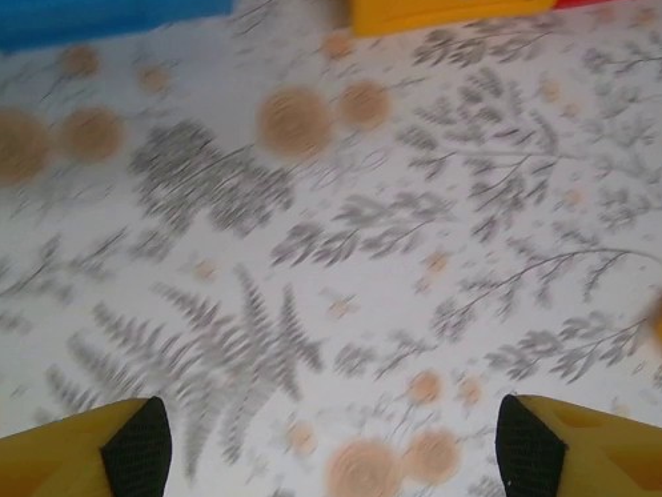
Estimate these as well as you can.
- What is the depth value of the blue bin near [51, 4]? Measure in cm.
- The blue bin near [51, 4] sits about 21.0cm away.
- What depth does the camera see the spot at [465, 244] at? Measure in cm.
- Maybe 30.1cm.
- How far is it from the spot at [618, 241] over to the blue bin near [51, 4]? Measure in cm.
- The distance is about 33.0cm.
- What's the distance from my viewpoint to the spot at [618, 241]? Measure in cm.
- It's roughly 32.2cm from the lens.
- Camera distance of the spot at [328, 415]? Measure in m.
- Somewhere near 0.279m.
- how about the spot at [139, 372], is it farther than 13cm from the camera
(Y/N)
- Y
